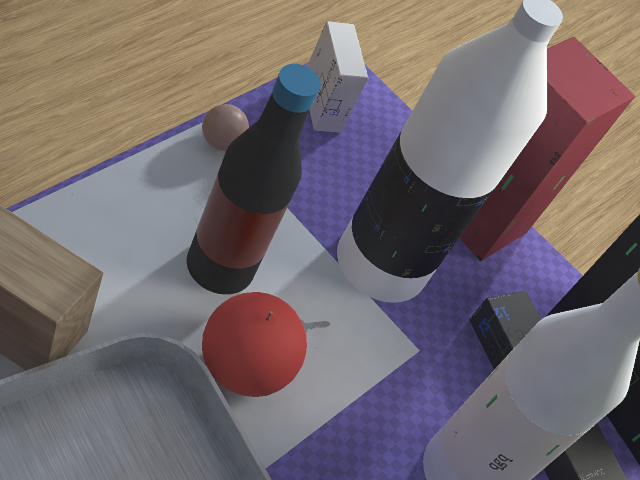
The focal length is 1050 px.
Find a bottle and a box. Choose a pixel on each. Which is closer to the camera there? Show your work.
Bottle: pixel (450, 155), depth ≈ 78.1 cm
Box: pixel (336, 76), depth ≈ 97.3 cm
Compare the depths: 78.1 < 97.3
Answer: bottle
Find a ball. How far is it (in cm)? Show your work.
Location: (223, 125)
Opposite edges: (207, 140), (238, 109)
Span in pixels = √((238 − 207)² + (140 − 109)²) = 44 px
Actual span ≈ 4.0 cm
Distance = focal length × actual span / span in pixels = 1050 × 4.0 / 44 = 95.5 cm
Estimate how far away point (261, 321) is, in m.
0.786
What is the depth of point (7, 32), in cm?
225.4
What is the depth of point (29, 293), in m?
0.726
